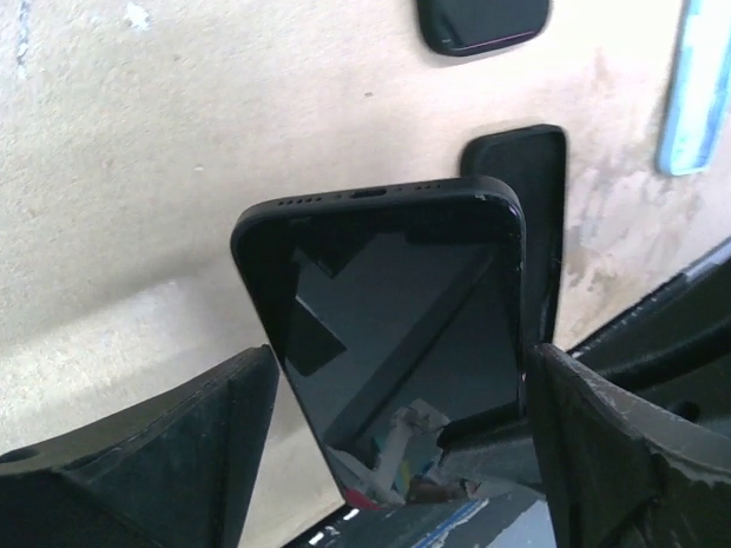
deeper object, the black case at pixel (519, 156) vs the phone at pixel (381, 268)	The black case.
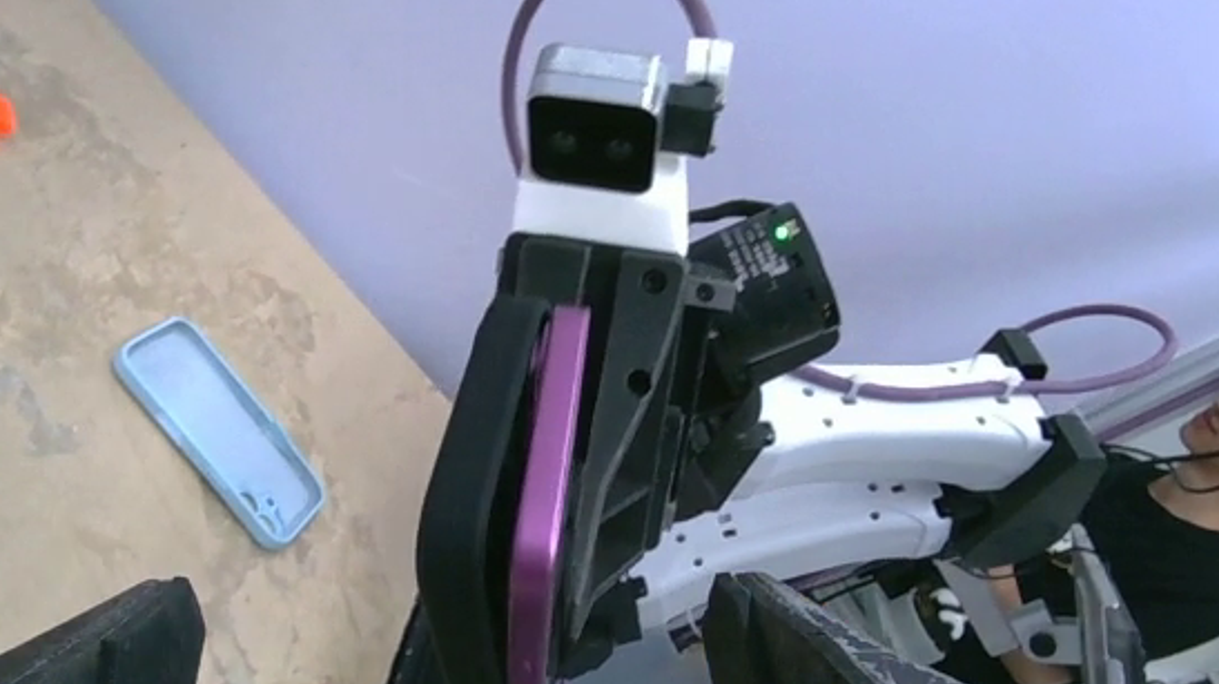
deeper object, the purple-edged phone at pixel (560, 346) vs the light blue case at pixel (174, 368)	The light blue case.
